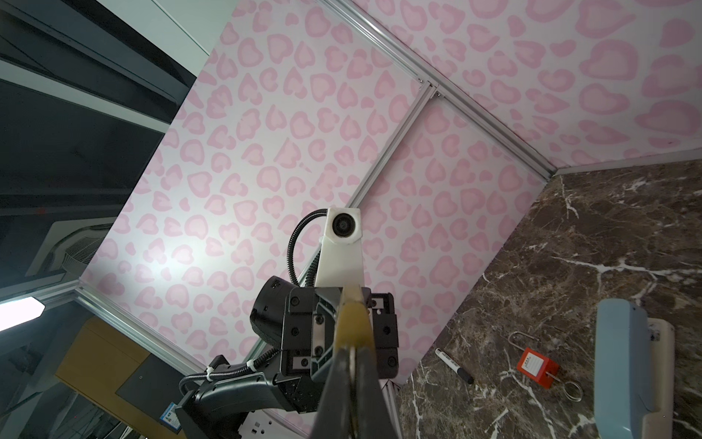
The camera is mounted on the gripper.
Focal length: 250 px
Tell me how far into the scene the point at 573,252 sits, measured from the camera. Report lengths in cm. -> 46.8
Report the depth value at the key near 353,367. Report lengths in cm. -> 8.0
the depth at the point at 340,62 (cm)? -> 69.3
What depth would a depth sensor at the camera report for the point at 173,340 (cm)? -> 74.9
Estimate the real-world distance between the point at 456,352 and the key near 353,367. Report lengths in cm. -> 61.1
Between the point at 340,62 and the point at 173,340, how far is it (cm)? -> 90.9
